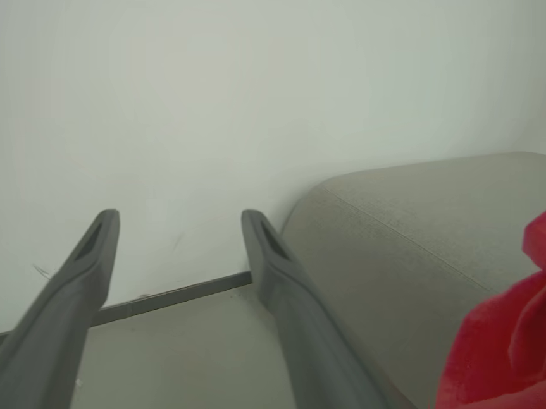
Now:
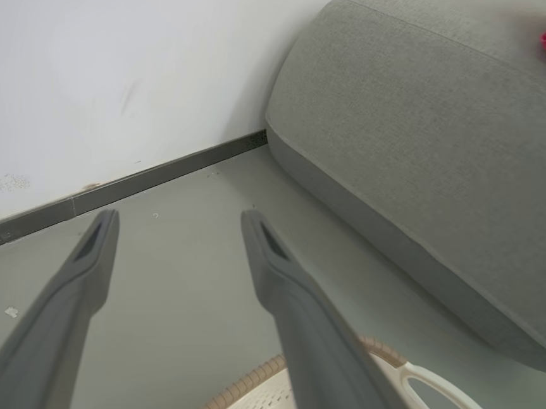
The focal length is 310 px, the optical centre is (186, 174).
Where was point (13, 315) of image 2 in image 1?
[78, 384]
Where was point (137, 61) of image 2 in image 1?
[184, 218]
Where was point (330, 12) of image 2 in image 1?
[315, 193]
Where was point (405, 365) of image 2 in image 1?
out of view
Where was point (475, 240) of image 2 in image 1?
[418, 375]
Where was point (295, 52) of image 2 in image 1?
[295, 215]
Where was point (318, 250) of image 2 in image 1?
hidden
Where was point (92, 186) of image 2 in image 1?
[144, 296]
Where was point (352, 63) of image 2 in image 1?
[327, 230]
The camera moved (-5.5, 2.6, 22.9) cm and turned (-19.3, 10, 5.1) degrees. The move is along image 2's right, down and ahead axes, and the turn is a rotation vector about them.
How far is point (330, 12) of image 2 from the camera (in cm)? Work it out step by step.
Match in image 1: (315, 193)
Lens distortion: small
Corrected for the turn = (315, 193) rotated by (19.3, -10, -5.1) degrees = (255, 79)
Parallax in x = 255 - 330 = -75 px
Pixels from centre = 255 - 186 = 69 px
Depth = (focal length * move right - pixels from centre * move ahead) / parallax = (310 * (-5.5) - 69 * 22.9) / (-75) = (-1705 - 1580.1) / (-75) = -3285.1 / (-75) = 43.8 cm
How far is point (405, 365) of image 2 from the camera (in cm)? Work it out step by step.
Match in image 1: out of view, so can't triangulate
Depth: about 24.4 cm
